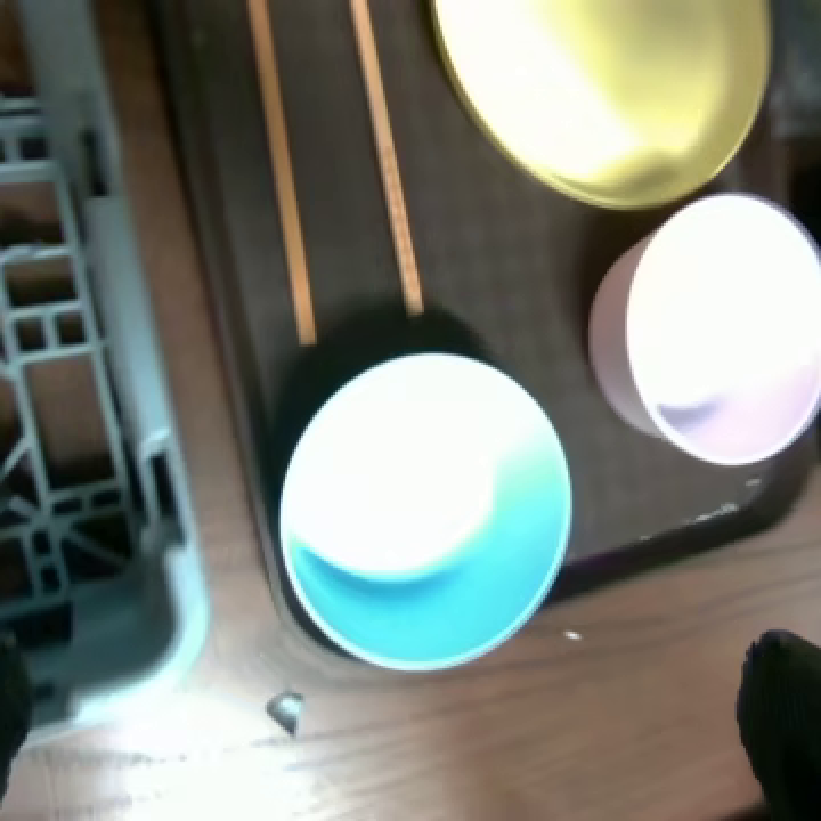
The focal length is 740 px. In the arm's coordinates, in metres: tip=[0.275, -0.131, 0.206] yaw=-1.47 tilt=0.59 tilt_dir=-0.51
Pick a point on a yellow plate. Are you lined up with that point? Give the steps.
Yellow plate: at (610, 87)
Where the gripper would land: (180, 501)
Offset right in the image ~ 0.200 m
Offset up in the image ~ 0.195 m
Image right, in the arm's axes = (cos(yaw), sin(yaw)) = (cos(-1.47), sin(-1.47)) = (0.101, -0.995)
Image up, in the arm's axes = (-sin(yaw), cos(yaw)) = (0.995, 0.101)
Move = offset right * image right + offset up * image up = 0.200 * (0.101, -0.995) + 0.195 * (0.995, 0.101) = (0.214, -0.179) m
New position = tip + move = (0.275, -0.131) + (0.214, -0.179) = (0.489, -0.310) m
Distance to move = sqrt(0.214**2 + (-0.179)**2) = 0.279 m
Lined up (within 0.02 m)? 0.279 >= 0.02, so no
